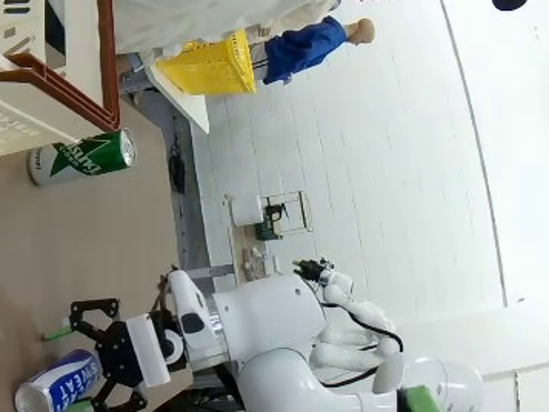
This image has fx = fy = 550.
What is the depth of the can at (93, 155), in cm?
71.6
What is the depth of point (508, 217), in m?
4.28
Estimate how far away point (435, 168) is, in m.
4.47
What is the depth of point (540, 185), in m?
4.20
